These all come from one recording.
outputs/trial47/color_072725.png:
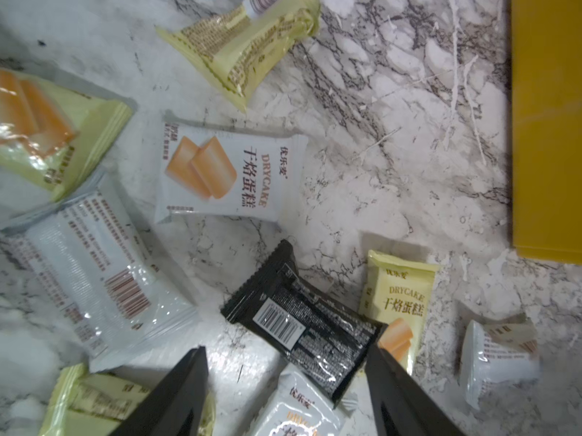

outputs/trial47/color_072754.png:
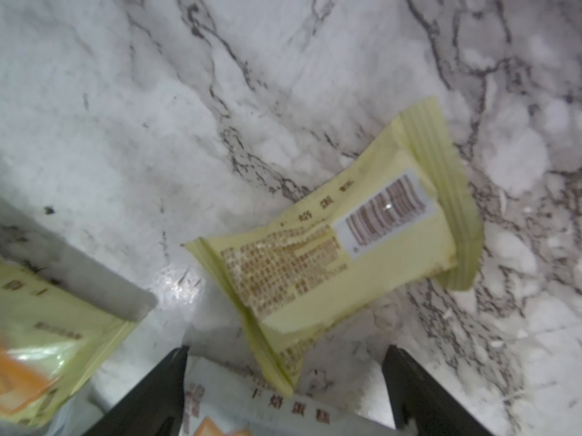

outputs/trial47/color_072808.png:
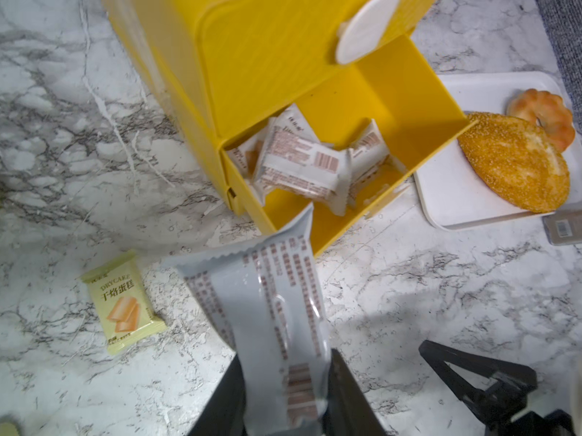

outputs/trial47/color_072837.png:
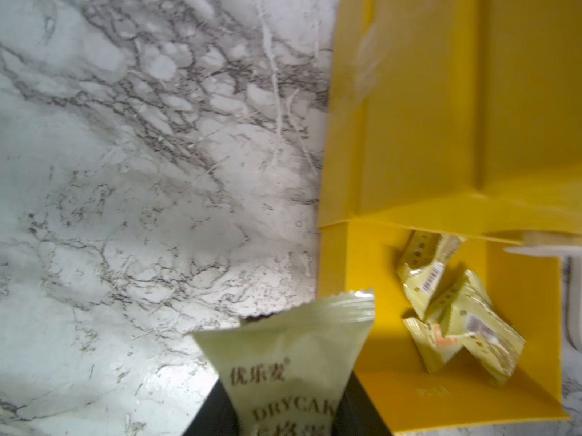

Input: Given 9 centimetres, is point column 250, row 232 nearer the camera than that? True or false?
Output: false
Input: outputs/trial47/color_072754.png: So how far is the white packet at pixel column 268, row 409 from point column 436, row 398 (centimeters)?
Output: 4.8
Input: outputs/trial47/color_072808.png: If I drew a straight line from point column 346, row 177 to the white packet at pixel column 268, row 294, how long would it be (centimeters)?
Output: 15.5
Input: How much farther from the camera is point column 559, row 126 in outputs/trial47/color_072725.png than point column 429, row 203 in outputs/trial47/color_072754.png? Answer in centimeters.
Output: 10.3
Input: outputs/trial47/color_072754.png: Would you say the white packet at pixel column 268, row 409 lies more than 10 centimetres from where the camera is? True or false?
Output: false
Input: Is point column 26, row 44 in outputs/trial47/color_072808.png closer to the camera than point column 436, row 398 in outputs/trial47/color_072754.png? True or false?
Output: false
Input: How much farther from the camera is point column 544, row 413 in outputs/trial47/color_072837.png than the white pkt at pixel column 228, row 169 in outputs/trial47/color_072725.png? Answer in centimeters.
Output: 5.7
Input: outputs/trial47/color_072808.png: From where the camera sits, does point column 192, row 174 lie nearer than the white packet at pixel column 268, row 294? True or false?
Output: false
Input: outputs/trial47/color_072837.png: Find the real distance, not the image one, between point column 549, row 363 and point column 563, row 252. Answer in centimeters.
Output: 12.4
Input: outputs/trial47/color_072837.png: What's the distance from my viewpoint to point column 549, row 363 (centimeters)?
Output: 19.8
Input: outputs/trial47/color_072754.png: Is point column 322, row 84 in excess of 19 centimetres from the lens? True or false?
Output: false
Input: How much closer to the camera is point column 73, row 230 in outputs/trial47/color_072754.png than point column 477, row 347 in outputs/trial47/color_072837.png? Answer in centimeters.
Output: 13.6
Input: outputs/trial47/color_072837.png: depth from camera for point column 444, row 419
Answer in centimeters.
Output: 16.9
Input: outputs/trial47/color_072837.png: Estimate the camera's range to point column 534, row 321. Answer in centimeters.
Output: 20.8
